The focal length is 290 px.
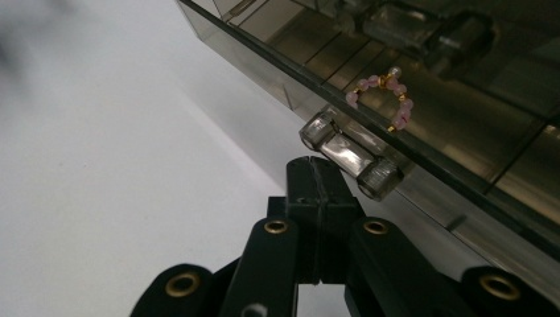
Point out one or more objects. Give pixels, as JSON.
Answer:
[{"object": "small pink beaded ring", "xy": [385, 99]}, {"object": "clear drawer handle", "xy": [350, 156]}]

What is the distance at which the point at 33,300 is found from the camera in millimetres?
164

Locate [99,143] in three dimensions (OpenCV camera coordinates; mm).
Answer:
(-129, -11, 204)

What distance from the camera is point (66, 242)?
175 mm

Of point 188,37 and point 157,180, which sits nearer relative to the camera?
point 157,180

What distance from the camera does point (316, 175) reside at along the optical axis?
88mm

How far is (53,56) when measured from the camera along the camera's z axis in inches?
10.71

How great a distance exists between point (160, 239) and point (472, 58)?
15.9 cm

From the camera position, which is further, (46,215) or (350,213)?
(46,215)

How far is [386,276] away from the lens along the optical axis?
51 millimetres

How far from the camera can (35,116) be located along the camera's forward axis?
239mm

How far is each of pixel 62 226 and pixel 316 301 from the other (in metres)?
0.17

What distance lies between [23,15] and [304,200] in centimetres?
43.0

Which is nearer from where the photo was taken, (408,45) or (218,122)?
(408,45)

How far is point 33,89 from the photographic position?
0.26 metres

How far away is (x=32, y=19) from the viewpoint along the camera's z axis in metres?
0.32

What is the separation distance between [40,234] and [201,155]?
0.388ft

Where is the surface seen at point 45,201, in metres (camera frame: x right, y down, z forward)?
(-0.160, 0.029, 0.194)
